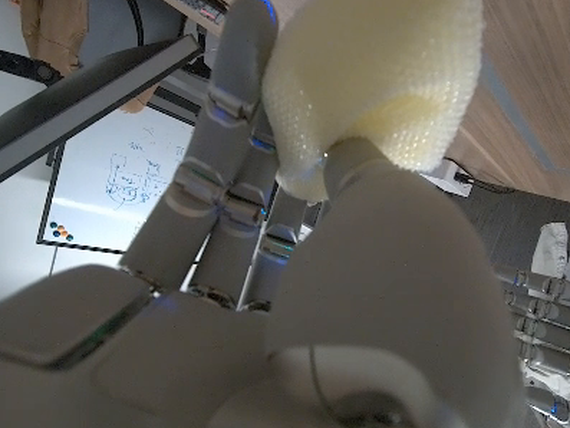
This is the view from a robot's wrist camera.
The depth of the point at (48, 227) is 170 cm.
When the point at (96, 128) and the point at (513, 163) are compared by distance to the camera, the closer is the point at (513, 163).
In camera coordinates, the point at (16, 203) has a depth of 185 cm.
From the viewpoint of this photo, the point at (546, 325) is 28 cm away.
